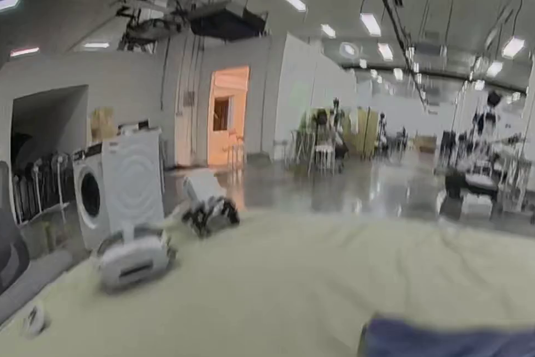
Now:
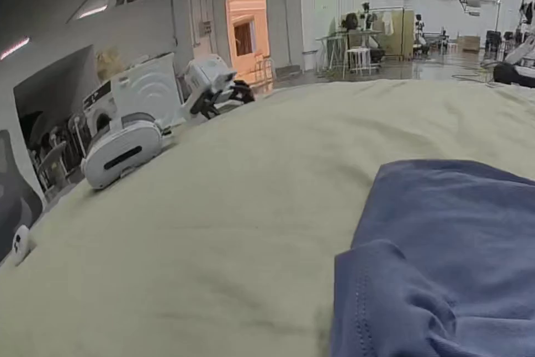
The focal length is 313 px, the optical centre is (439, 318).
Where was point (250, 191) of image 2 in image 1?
[269, 350]
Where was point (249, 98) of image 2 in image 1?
[234, 217]
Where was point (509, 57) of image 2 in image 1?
[461, 163]
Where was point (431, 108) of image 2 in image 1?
[387, 266]
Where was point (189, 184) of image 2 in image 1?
[212, 326]
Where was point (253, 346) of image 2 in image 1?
out of view
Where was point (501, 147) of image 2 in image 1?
[434, 316]
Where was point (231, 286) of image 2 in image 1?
out of view
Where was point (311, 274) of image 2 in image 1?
out of view
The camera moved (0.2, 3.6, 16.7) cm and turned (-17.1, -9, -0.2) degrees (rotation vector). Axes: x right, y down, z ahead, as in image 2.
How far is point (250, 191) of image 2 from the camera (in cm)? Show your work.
Match in image 1: (269, 350)
Lens distortion: too large to triangulate
Depth by eye: about 22.2 cm
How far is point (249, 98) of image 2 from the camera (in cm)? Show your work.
Match in image 1: (234, 217)
Lens distortion: too large to triangulate
Depth by eye: about 57.8 cm
